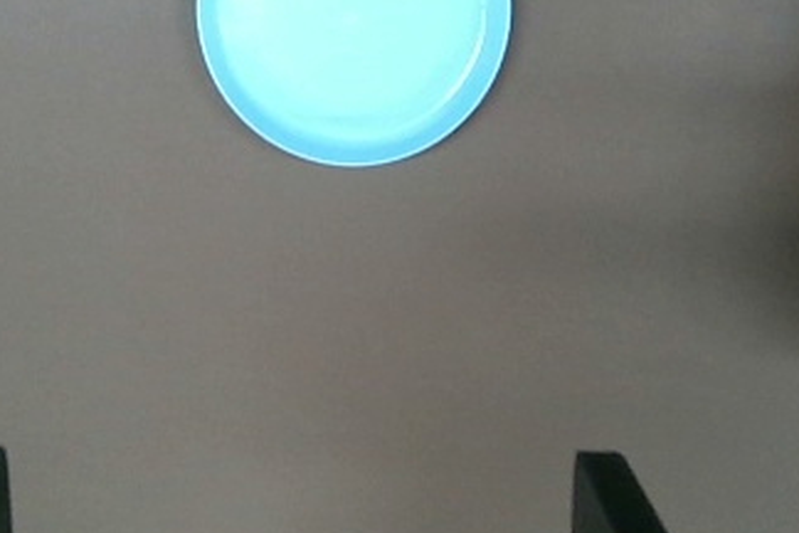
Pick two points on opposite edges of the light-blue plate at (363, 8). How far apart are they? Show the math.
Actual size ≈ 18.4 cm
Opposite edges: (198, 8), (509, 8)
Size in pixels = 509 - 198 = 311 px
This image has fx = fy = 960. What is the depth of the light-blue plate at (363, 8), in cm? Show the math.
Distance from the camera = focal length * actual size / size in pixels = 960 * 18.4 / 311 = 56.8 cm
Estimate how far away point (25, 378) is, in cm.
63.1
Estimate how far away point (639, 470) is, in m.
0.618
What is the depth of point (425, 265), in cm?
60.4
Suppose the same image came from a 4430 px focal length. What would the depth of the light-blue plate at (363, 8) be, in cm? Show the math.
Distance from the camera = focal length * actual size / size in pixels = 4430 * 18.4 / 311 = 262.1 cm
